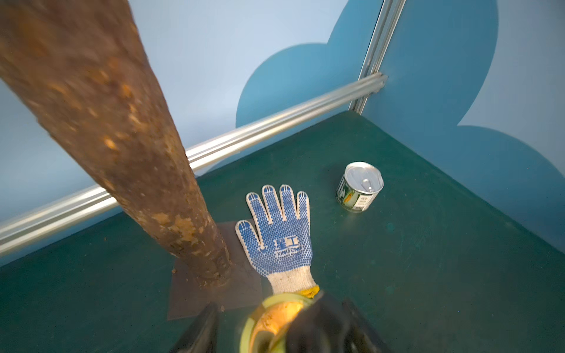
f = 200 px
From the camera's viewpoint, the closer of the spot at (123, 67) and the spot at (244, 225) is the spot at (123, 67).
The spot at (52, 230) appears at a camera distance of 0.289 meters.
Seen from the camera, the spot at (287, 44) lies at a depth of 0.365 meters.
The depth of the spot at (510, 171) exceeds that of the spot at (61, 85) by 0.337 meters.
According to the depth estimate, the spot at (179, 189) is 0.138 meters from the camera.
